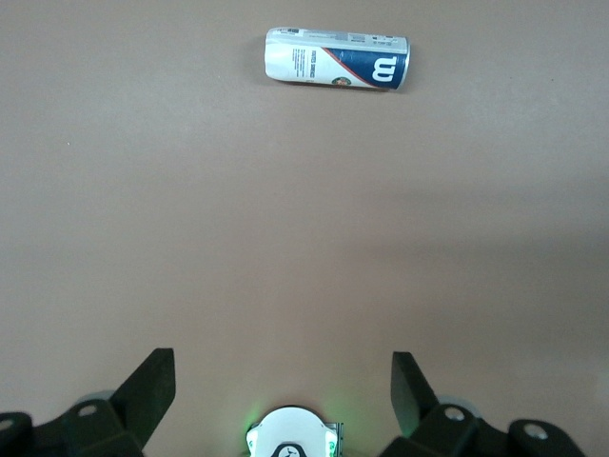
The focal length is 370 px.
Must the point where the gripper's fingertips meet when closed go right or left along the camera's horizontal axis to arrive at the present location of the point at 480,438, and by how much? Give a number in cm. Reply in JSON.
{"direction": "right", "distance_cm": 5.7}

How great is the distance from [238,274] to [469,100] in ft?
1.66

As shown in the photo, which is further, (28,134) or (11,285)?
(11,285)

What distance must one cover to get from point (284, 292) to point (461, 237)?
1.122ft

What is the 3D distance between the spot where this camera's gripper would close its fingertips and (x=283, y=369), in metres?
0.61

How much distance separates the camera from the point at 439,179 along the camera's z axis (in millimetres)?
647

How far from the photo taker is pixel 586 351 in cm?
72.5

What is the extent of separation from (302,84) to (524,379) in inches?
28.23

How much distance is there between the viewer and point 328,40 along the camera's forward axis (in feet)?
1.75

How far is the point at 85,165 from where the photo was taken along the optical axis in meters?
0.64

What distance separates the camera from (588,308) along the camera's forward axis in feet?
2.31

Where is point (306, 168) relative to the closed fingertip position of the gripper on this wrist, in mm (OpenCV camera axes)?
(9, -173, 480)

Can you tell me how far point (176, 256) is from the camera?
2.235 feet

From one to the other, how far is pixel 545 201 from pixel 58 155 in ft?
2.84

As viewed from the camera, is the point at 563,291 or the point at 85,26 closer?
the point at 85,26

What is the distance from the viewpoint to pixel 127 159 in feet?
2.10

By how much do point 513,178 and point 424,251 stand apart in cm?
19.9

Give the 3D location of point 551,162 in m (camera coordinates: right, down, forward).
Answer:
(0.427, -0.123, 0.640)

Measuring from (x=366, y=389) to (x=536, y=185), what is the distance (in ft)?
1.65

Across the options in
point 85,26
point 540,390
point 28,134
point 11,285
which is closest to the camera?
point 85,26

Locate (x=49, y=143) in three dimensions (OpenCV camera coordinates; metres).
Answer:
(-0.447, -0.155, 0.634)

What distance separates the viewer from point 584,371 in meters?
0.73

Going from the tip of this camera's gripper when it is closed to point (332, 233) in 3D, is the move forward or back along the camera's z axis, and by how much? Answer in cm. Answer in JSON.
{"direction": "forward", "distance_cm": 50.6}

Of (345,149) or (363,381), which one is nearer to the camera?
(345,149)

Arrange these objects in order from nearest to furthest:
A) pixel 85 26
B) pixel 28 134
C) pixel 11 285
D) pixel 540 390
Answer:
1. pixel 85 26
2. pixel 28 134
3. pixel 11 285
4. pixel 540 390

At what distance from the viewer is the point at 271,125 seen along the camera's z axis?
627mm

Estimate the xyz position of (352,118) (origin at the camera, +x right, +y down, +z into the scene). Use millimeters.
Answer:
(76, -193, 624)
